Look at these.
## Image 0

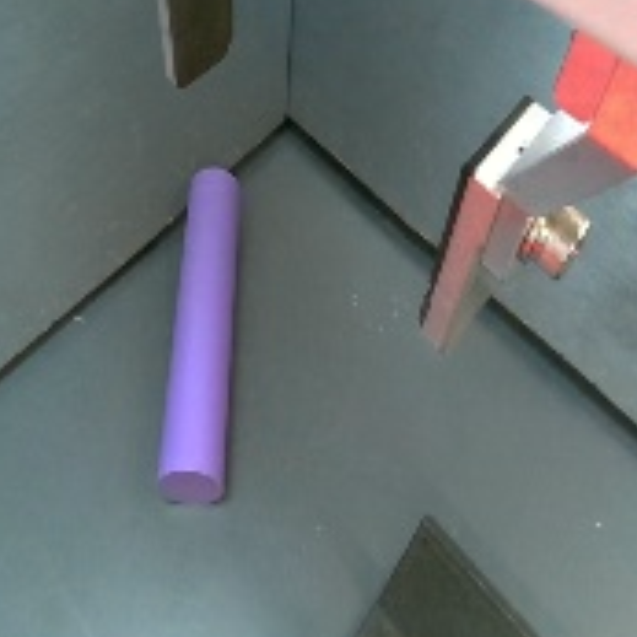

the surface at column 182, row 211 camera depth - 37.0cm
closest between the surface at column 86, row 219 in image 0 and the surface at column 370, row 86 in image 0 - the surface at column 86, row 219 in image 0
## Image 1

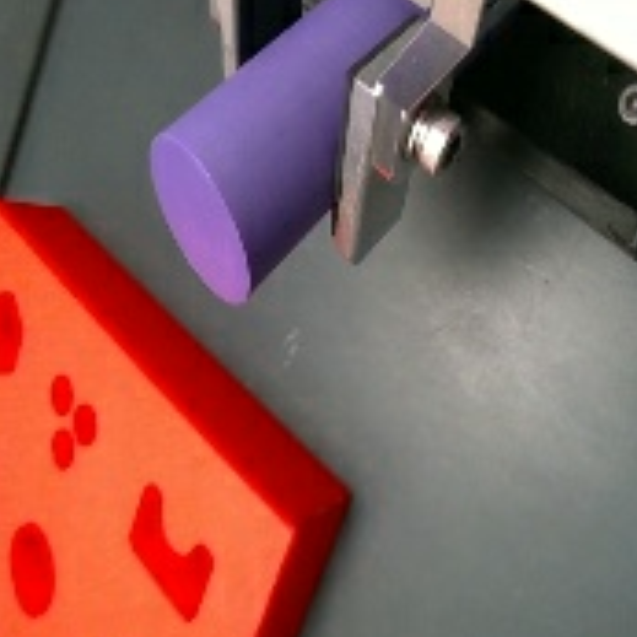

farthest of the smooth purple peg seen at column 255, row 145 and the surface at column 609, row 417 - the surface at column 609, row 417
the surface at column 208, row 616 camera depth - 23.5cm
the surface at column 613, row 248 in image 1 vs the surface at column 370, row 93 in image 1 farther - the surface at column 613, row 248 in image 1
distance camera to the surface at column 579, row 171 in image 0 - 10.4cm
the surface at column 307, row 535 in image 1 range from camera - 22.9cm
